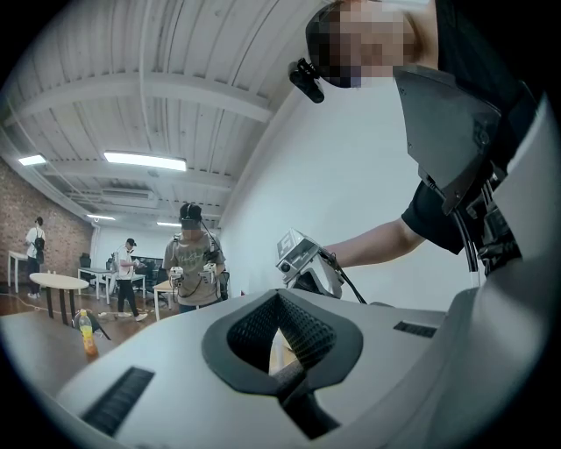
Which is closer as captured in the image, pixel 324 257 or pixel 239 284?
pixel 324 257

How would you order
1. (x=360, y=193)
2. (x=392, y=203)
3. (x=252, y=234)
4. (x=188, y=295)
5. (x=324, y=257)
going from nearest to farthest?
(x=324, y=257)
(x=392, y=203)
(x=360, y=193)
(x=188, y=295)
(x=252, y=234)

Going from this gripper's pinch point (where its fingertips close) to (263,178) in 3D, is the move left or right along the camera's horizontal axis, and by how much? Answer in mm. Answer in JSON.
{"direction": "left", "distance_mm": 203}

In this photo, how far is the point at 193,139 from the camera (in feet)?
5.652

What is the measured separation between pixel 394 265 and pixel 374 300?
191 millimetres

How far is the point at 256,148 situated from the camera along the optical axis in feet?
5.494

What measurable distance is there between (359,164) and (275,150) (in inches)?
43.14

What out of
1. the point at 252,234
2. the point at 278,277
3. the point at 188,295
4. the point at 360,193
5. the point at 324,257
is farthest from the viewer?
the point at 252,234

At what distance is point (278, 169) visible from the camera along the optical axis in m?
1.365

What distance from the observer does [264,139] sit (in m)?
1.541

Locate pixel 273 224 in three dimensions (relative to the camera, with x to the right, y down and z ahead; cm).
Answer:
(-5.4, 2.6, 135.7)

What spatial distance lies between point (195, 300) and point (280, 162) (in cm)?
152.6

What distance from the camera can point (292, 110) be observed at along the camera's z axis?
117.9 cm

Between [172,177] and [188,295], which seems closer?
[188,295]

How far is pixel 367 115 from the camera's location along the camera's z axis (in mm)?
562

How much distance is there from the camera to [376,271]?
0.518 meters

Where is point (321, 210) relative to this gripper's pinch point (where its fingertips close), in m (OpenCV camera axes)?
(0.275, -0.123, 0.735)

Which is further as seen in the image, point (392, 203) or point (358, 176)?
point (358, 176)

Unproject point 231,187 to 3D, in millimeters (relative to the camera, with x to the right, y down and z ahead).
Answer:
(-1033, -765, 2809)

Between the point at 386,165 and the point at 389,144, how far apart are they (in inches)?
4.58

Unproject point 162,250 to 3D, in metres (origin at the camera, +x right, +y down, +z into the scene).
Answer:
(-4.179, 1.047, 3.834)

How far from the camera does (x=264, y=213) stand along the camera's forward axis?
60.92 inches

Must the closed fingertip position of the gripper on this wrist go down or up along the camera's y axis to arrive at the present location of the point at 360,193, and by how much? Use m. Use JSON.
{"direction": "up", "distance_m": 0.202}

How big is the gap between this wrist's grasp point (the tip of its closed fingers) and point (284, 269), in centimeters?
14.9

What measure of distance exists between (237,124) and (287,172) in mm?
1241

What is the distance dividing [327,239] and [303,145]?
0.822 metres

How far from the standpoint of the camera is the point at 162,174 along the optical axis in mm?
1966
